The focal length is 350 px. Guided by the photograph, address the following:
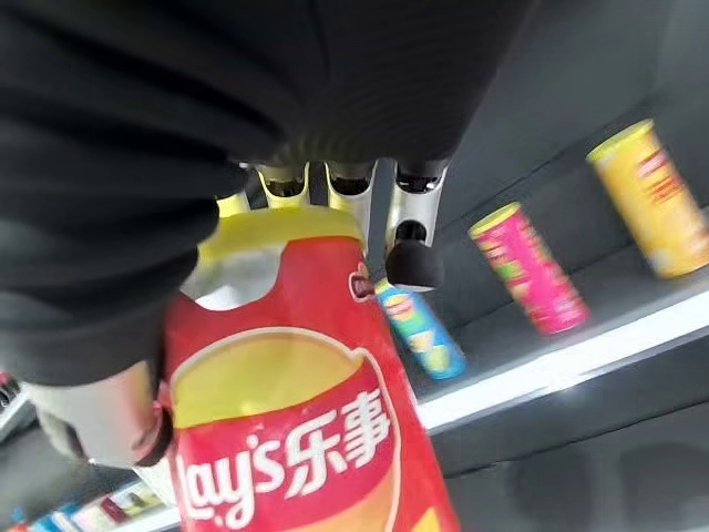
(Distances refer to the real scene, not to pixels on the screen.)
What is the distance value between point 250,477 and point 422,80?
0.09 metres

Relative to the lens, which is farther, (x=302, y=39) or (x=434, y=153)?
(x=434, y=153)

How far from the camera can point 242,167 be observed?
68 mm

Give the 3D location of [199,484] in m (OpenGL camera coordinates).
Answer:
(-0.031, -0.046, -0.080)

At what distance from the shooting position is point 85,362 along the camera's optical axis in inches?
2.57

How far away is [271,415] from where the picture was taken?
80 millimetres

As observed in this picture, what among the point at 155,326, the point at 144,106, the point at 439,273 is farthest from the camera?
the point at 439,273

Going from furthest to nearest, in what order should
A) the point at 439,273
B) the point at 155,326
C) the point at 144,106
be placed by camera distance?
the point at 439,273
the point at 155,326
the point at 144,106

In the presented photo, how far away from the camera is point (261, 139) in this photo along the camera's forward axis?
0.06 metres

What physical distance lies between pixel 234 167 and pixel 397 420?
0.07m

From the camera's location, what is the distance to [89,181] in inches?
1.85

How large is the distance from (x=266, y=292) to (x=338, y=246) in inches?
1.03

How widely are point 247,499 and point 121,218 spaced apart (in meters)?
0.06

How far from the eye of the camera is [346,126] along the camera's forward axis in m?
0.08

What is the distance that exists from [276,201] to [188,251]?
0.07 meters

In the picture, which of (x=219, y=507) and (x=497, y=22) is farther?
(x=219, y=507)

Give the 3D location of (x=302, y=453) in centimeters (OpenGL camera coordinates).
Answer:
(-0.8, -3.8, -7.9)

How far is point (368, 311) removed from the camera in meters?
0.10

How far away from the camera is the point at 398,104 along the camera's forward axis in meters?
0.07

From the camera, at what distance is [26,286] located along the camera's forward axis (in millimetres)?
52

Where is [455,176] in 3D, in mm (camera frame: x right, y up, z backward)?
(248, 225, -735)

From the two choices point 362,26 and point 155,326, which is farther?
point 155,326
